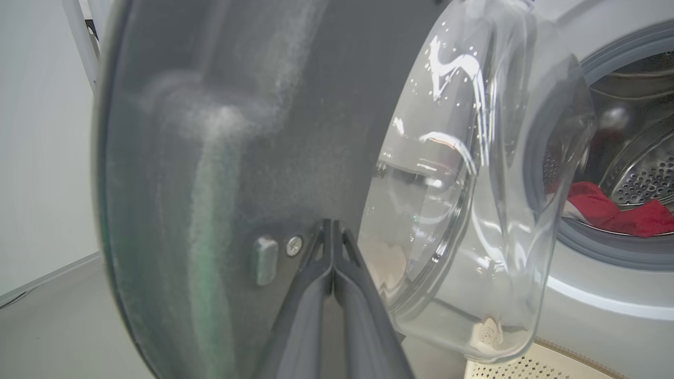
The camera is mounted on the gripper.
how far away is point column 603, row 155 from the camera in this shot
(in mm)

Around 537 millimeters.

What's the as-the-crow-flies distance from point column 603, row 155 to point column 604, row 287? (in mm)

Around 320 millimeters.

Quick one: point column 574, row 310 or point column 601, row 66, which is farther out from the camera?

Point column 574, row 310.

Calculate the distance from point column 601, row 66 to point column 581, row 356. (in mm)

Around 426 millimeters.

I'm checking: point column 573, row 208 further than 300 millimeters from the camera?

Yes.

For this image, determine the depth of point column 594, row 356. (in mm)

Around 406 millimeters.

